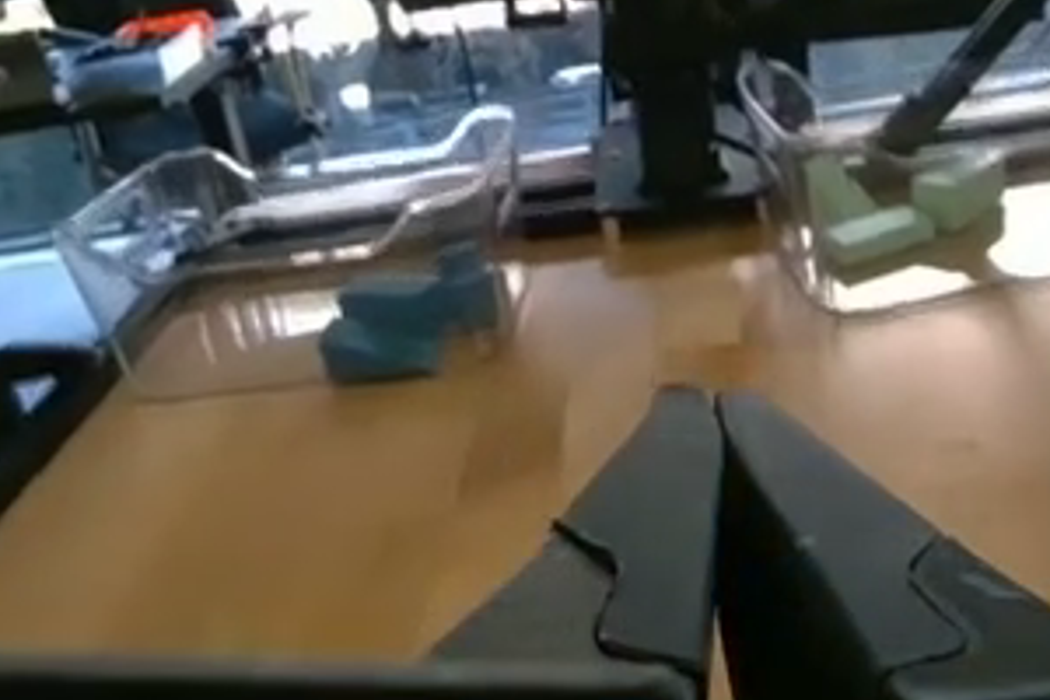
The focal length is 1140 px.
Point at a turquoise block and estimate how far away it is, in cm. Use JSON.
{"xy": [369, 355], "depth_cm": 63.5}
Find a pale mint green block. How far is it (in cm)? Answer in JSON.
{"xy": [883, 232], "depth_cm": 66.4}
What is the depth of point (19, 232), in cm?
309.5
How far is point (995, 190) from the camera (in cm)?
68.8
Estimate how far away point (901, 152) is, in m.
0.69
